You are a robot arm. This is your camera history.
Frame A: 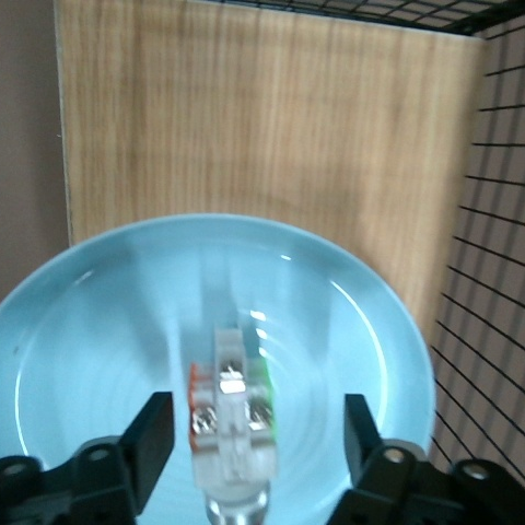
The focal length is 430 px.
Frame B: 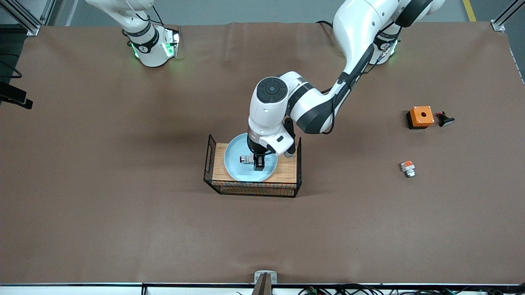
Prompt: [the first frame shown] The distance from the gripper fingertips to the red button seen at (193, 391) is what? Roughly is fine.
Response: Approx. 30mm.

